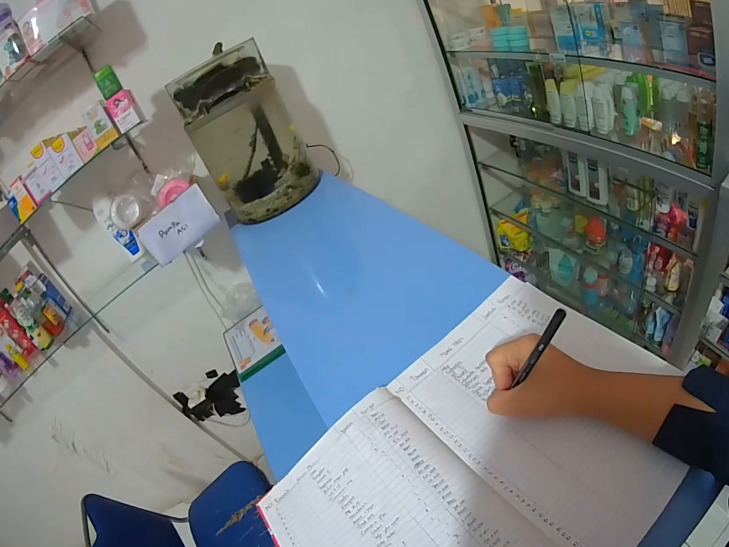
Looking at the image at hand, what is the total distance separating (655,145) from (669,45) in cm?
35.5

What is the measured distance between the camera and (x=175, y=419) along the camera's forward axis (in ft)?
4.462

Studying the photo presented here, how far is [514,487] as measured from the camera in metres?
0.270

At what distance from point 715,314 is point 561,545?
0.873 meters

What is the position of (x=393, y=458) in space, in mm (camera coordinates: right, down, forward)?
(25, 169, 321)

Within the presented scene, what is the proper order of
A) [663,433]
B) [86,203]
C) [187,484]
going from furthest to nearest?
[187,484] > [86,203] > [663,433]

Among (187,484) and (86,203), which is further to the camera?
(187,484)

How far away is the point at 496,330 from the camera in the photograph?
409 mm

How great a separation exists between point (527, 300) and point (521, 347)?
126mm

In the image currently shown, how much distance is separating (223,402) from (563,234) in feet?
5.157

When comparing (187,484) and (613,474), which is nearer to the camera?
(613,474)

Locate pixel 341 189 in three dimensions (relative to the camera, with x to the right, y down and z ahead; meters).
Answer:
(-0.062, -0.223, 0.998)

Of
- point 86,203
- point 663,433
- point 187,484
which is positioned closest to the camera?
point 663,433

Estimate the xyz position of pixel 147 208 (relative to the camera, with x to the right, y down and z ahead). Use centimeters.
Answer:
(-56.2, -16.9, 86.2)

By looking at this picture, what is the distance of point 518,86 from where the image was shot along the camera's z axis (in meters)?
1.112

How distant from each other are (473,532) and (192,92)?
3.302 feet

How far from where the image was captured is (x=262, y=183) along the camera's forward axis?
97.9 centimetres

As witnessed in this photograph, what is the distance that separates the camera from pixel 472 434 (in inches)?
12.86

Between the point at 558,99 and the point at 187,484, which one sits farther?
the point at 187,484

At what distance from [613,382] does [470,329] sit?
191 millimetres

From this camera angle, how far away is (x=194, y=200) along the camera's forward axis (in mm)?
821

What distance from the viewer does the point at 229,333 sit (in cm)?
117.7

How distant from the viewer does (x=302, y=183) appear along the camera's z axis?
0.923 meters
